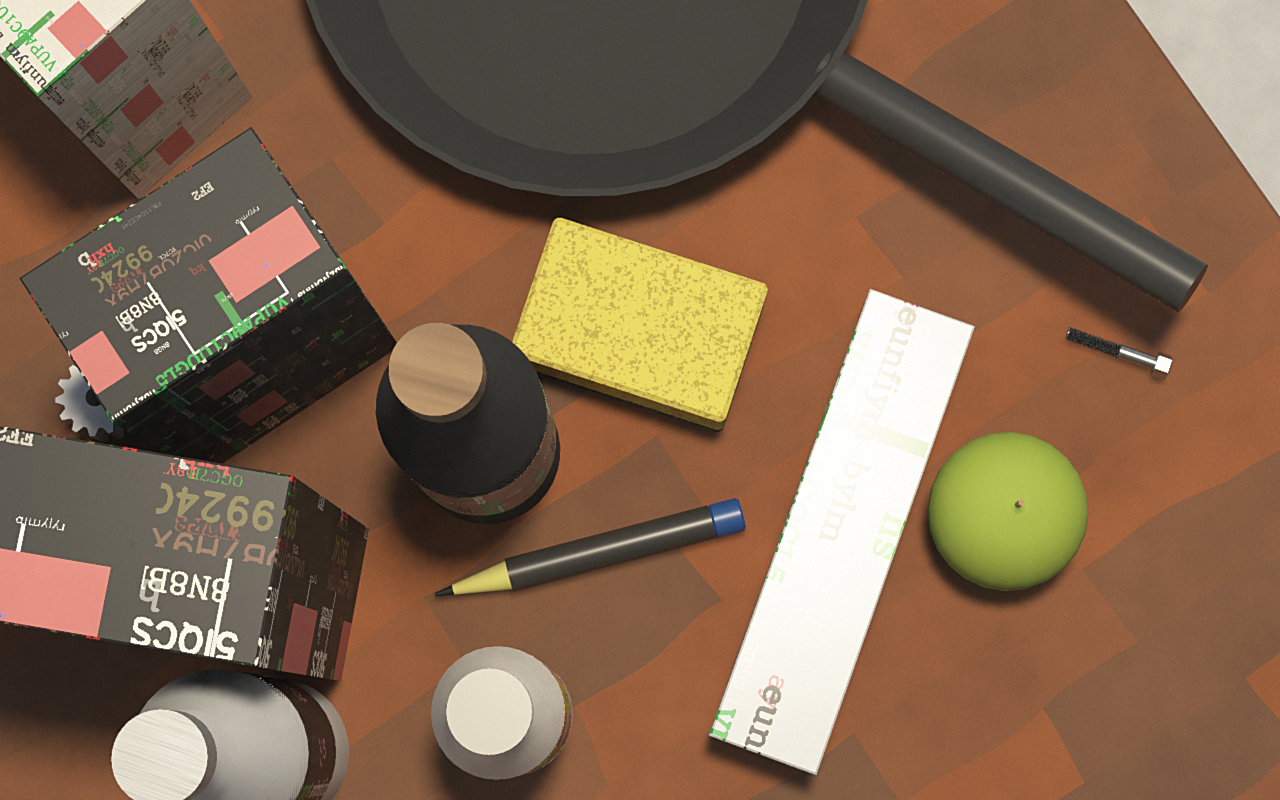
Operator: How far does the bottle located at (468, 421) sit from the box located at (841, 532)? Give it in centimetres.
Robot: 20.8
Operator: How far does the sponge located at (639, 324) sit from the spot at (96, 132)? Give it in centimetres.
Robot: 22.3
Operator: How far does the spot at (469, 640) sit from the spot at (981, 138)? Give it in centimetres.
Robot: 28.8
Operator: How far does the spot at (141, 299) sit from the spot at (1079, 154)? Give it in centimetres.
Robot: 40.3
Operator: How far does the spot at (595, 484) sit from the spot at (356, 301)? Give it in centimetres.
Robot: 15.6
